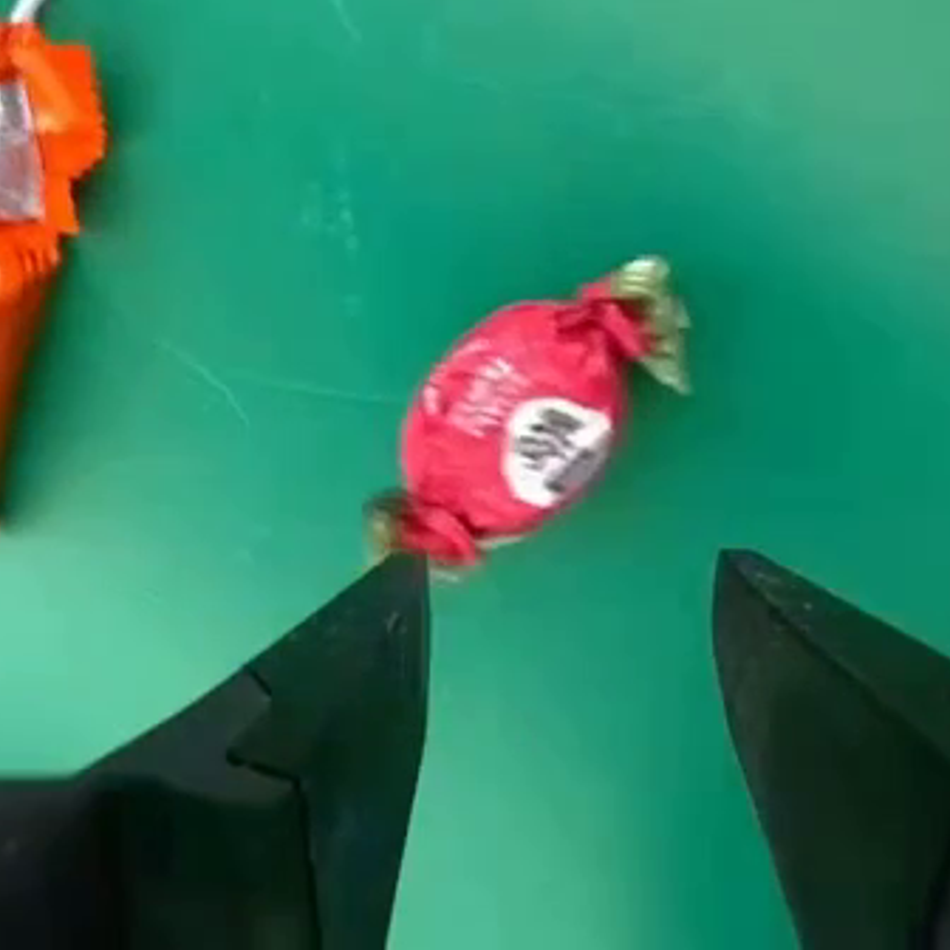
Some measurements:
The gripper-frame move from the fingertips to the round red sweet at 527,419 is one centimetre left, one centimetre up and four centimetres forward.
